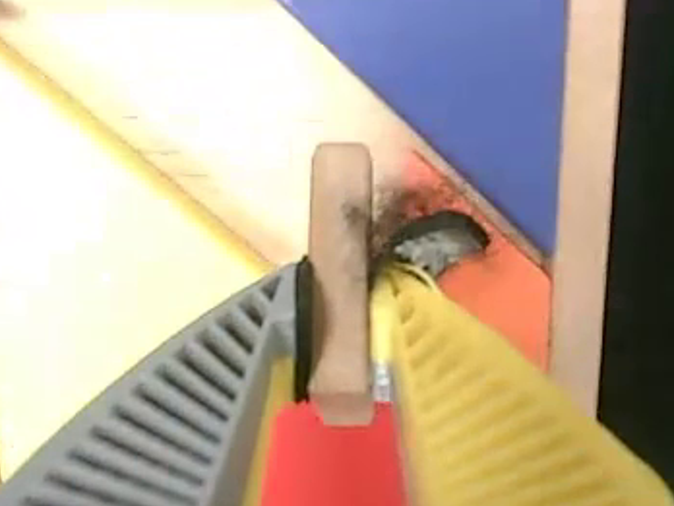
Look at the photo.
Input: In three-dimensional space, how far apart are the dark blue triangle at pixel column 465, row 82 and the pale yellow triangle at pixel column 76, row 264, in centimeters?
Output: 7.1
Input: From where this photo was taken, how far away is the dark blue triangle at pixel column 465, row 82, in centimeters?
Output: 14.5
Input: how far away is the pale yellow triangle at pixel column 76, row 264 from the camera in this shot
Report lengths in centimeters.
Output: 14.8
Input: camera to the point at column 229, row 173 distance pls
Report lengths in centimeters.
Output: 14.6
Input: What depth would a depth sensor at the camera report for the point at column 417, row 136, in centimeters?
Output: 14.8
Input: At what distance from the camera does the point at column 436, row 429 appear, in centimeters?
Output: 9.9
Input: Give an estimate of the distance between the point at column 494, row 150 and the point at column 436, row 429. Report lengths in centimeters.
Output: 6.5
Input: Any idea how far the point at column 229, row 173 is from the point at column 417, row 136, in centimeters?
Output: 3.2
